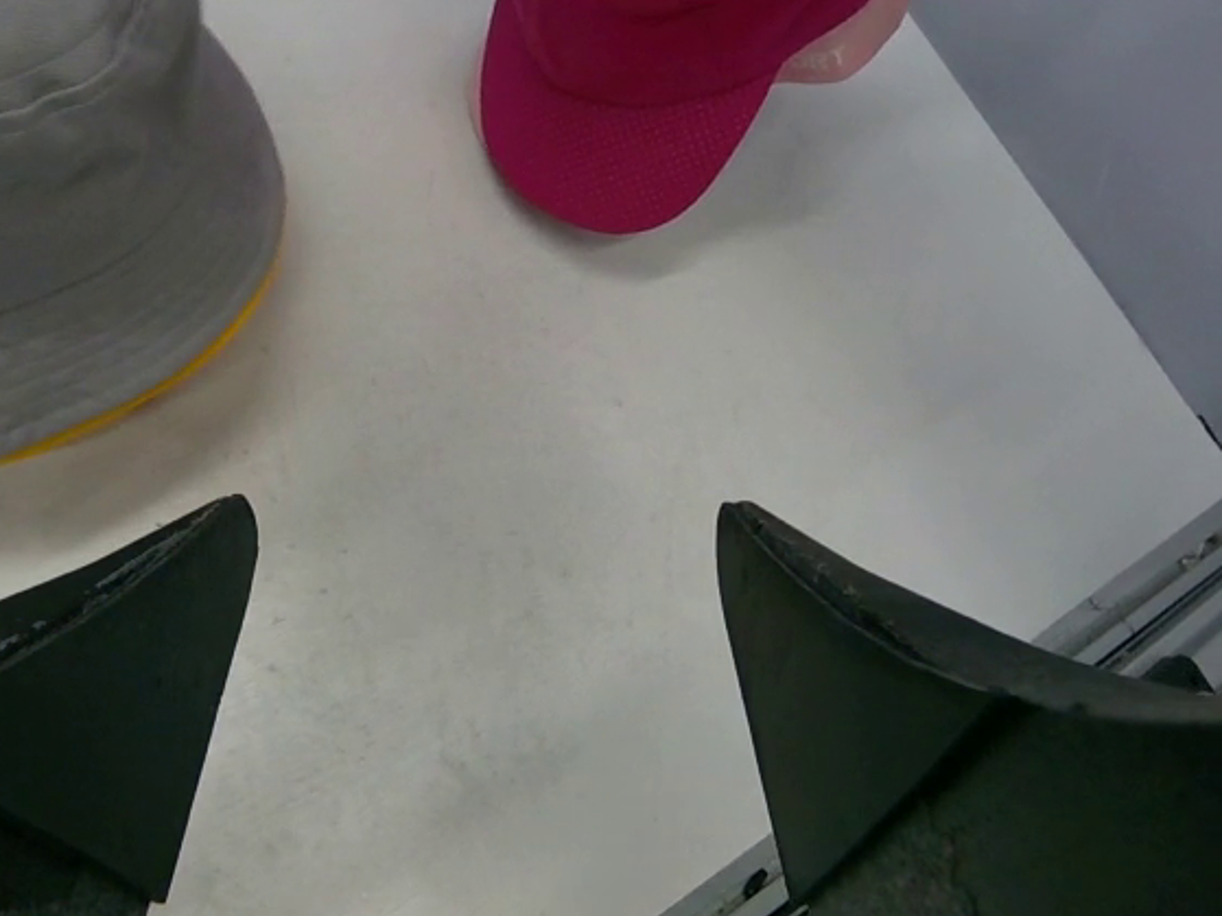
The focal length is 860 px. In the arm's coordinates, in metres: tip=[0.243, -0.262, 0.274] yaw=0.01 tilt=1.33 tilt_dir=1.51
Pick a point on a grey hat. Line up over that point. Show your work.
Grey hat: at (53, 186)
Going straight down, the gripper lands at: (333, 690)
Error right in the picture ≈ -0.105 m
Error up in the picture ≈ 0.104 m
Picture right, in the arm's axes = (cos(yaw), sin(yaw)) = (cos(0.01), sin(0.01)) = (1.000, 0.010)
Picture up, in the arm's axes = (-sin(yaw), cos(yaw)) = (-0.010, 1.000)
Move = error right × picture right + error up × picture up = -0.105 × (1.000, 0.010) + 0.104 × (-0.010, 1.000) = (-0.106, 0.103) m
Goal = tip + move = (0.243, -0.262) + (-0.106, 0.103) = (0.137, -0.159) m
Distance to move = √((-0.106)² + 0.103²) = 0.148 m
Lined up before moving (within 0.02 m)? 0.148 ≥ 0.02, so no
